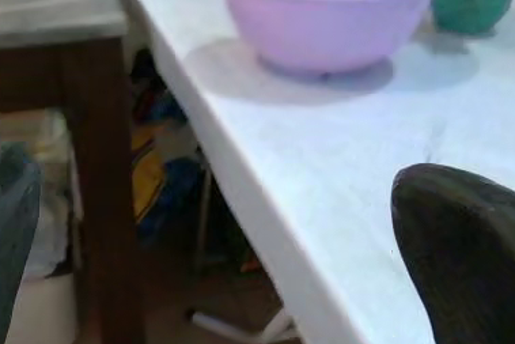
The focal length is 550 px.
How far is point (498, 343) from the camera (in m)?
0.071
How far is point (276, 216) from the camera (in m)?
0.248
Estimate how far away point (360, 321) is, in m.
0.185
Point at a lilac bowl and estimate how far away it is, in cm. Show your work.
Position in the image: (318, 12)
Opposite edges: (231, 12), (424, 12)
Size in pixels = 424 - 231 = 193 px
True size: about 12.0 cm
Depth = focal length * true size / size in pixels = 550 * 12.0 / 193 = 34.2 cm
